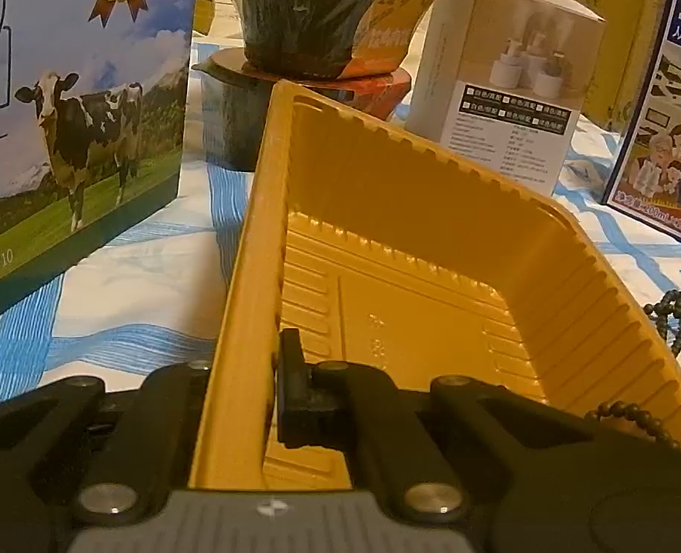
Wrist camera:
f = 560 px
Prompt: What distance separates the point at (235, 391) from the camera?
Response: 101 millimeters

Prompt: Give the depth of the point at (462, 113) relative to the camera.
Response: 463 millimeters

Prompt: How far apart are the point at (460, 24) and the point at (191, 279) in real space, point to point?
Response: 315 millimeters

Prompt: Report the depth value at the point at (460, 24).
Response: 432 millimeters

Prompt: Which would the camera see as farther away: the point at (384, 406) or the point at (54, 359)?
Response: the point at (54, 359)

Prompt: Compared with the point at (191, 279), is the point at (615, 370) farther from the camera?
Response: no

